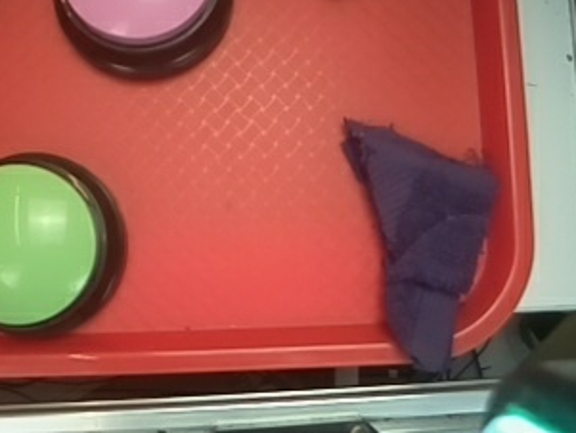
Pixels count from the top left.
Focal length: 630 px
- So how far away from us is point (x=243, y=154) in this picture? (in millimetres) Tell me briefly.
- About 325 millimetres.
- Quick one: depth of point (x=293, y=182)? (in millimetres) Tell me briefly.
- About 325 millimetres from the camera.
- How far does point (x=389, y=177) lie from the point of view of this shot? (in millimetres) Tell me briefly.
- Around 316 millimetres.
- Find the distance between point (x=293, y=182) and point (x=567, y=161). (in millimetres) Tell me briefly.
- Best guess: 146 millimetres.
- I'm wondering how far point (x=243, y=154) is from point (x=389, y=177). (in millimetres) Tell me briefly.
- approx 74 millimetres
- Need depth of point (x=511, y=85) from the camera. (in millimetres) Tell me briefly.
- 320 millimetres.
- How far does point (x=464, y=18) sit from point (x=511, y=85)? (in millimetres) Tell me briefly.
- Straight line: 47 millimetres.
- Can you tell how far point (x=504, y=75) is from the camera? (in millimetres) Tell me briefly.
- About 320 millimetres.
